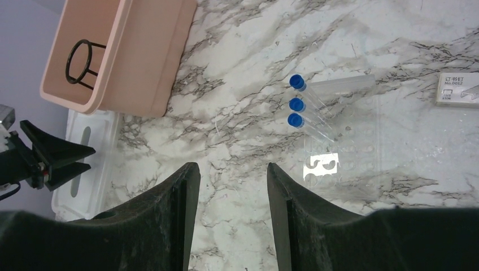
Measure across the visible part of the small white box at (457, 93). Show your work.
Physical size ~ 3.3 cm
Endpoints: (457, 73), (457, 106)
Size in the image = 106 - 73 = 33 px
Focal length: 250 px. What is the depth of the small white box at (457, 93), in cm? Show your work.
Depth = focal length * physical size / size in the image = 250 * 3.3 / 33 = 25.0 cm
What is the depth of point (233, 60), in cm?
40.6
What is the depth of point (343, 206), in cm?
28.4
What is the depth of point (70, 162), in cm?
44.0
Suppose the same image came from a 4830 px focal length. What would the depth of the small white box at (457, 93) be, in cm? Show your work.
Depth = focal length * physical size / size in the image = 4830 * 3.3 / 33 = 483.0 cm
